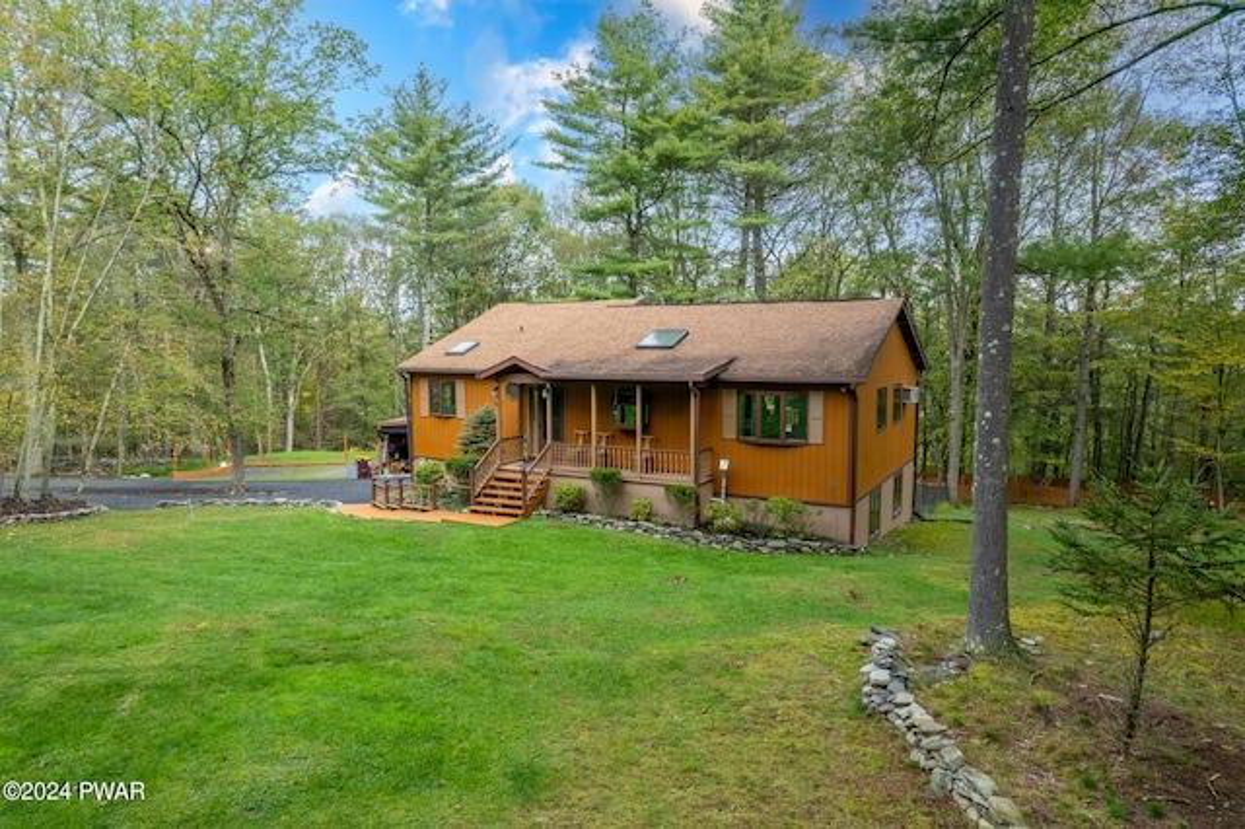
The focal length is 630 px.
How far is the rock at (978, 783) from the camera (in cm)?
411.9
